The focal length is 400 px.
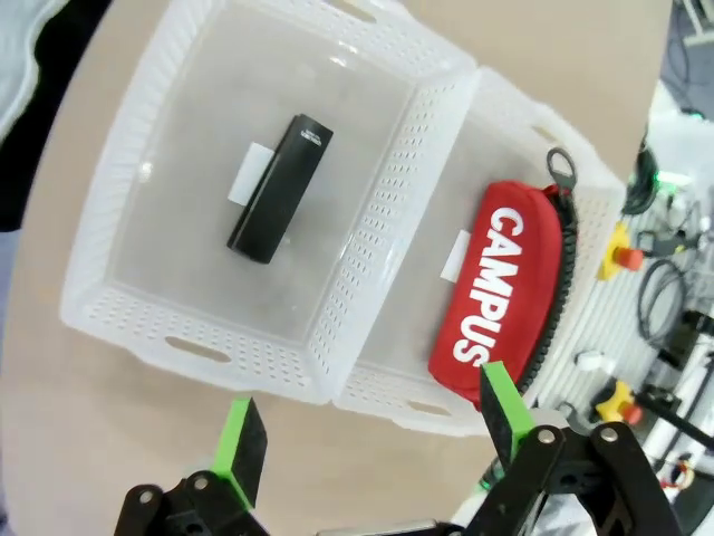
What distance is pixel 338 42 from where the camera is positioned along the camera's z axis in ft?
0.98

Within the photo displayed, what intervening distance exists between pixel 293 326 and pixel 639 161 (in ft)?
2.16

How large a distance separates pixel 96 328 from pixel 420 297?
0.28 metres

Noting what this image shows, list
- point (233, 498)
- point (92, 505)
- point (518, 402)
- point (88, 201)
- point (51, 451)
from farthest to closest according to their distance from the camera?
1. point (92, 505)
2. point (51, 451)
3. point (88, 201)
4. point (518, 402)
5. point (233, 498)

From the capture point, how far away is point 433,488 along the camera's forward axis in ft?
1.54

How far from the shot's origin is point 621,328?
27.78 inches

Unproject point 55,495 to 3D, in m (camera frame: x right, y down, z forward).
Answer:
(-0.349, 0.254, 0.320)

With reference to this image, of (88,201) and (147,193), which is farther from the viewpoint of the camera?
(147,193)

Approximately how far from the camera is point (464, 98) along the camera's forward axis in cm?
26.7

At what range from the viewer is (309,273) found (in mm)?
348

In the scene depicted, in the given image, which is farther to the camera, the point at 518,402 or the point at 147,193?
the point at 147,193

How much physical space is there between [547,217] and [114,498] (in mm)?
523

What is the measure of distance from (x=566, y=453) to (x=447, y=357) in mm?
294

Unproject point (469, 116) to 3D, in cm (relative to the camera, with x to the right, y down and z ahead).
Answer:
(10.4, -14.8, 35.1)

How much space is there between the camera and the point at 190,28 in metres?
0.24

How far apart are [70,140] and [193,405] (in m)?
0.26

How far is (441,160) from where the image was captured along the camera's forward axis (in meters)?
0.28

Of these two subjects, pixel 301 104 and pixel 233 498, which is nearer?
pixel 233 498

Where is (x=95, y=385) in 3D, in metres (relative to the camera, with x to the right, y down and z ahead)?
(-0.245, 0.104, 0.313)

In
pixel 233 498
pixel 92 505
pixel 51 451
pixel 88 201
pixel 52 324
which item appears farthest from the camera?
pixel 92 505

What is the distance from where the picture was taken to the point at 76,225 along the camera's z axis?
27.6 cm

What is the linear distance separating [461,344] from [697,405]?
0.91 metres

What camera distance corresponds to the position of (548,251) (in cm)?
31.1
